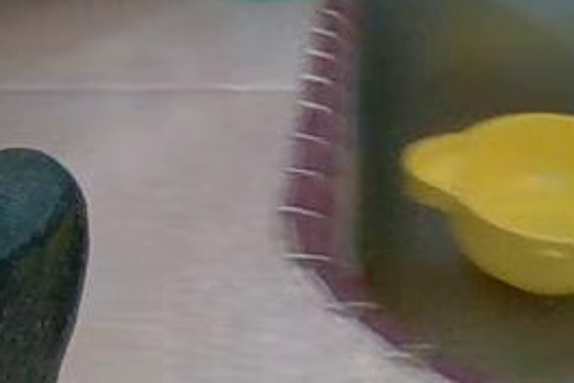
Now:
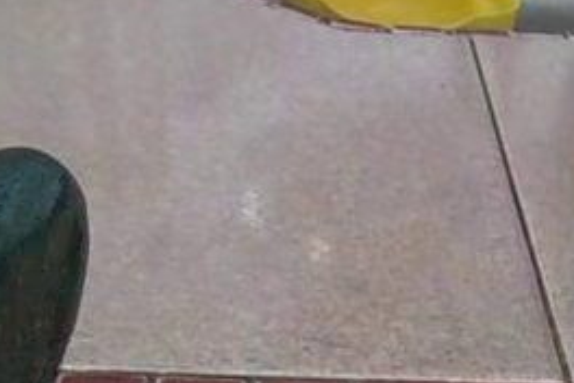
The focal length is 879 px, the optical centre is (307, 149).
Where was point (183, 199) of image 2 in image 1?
out of view
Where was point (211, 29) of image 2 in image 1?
out of view
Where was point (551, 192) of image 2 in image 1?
out of view
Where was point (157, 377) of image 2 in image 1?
out of view
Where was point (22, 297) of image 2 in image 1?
on the gripper
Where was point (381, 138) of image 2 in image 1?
out of view
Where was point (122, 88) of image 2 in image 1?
out of view
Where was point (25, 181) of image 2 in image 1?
on the gripper
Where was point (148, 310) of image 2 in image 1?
out of view
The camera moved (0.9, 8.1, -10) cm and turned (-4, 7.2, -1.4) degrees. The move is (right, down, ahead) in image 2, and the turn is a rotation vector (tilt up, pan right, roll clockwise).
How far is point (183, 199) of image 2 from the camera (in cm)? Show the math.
Same point in image 1: out of view, so can't triangulate
Estimated depth ≈ 21.8 cm
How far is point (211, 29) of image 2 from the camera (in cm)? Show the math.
Same point in image 1: out of view, so can't triangulate
Estimated depth ≈ 28.7 cm
